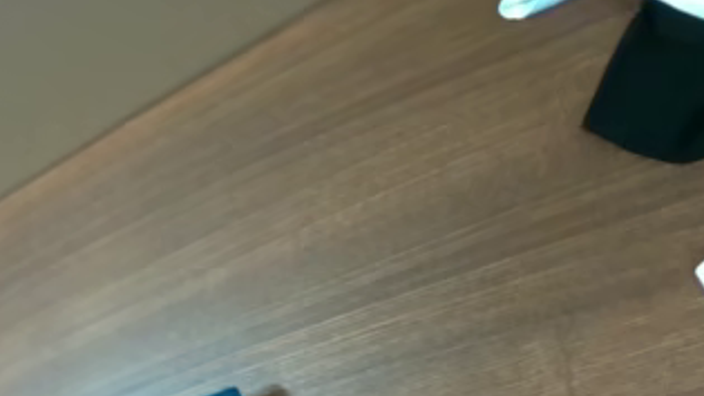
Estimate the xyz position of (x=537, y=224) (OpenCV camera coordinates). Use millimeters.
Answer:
(102, 15, 412)

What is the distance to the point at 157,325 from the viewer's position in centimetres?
51.5

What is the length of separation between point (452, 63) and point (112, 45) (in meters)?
0.246

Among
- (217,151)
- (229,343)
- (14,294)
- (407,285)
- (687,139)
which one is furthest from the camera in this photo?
(14,294)

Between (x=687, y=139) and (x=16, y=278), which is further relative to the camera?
(x=16, y=278)

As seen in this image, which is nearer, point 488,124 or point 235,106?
point 488,124

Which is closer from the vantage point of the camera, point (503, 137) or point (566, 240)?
point (566, 240)

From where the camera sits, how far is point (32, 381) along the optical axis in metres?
0.557

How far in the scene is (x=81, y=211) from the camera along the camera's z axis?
0.597 metres

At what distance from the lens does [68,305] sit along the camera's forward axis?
567 mm

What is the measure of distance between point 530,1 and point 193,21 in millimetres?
235

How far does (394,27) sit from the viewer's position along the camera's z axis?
50.9 cm

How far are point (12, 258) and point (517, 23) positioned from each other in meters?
0.461

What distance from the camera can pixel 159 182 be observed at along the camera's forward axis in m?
0.565

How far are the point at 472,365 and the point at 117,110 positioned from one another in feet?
1.198

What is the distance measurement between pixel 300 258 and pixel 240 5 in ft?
0.629

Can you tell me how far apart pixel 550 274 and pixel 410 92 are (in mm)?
156

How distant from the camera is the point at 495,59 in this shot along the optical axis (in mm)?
463

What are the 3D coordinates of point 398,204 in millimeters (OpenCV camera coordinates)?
(29, 5, 457)

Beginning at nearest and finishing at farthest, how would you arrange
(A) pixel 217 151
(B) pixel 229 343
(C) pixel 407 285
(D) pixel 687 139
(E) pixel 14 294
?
1. (D) pixel 687 139
2. (C) pixel 407 285
3. (B) pixel 229 343
4. (A) pixel 217 151
5. (E) pixel 14 294

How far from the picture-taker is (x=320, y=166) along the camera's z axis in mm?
496

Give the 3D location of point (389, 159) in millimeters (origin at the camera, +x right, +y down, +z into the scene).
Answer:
(24, -24, 473)

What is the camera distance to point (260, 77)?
1.810ft
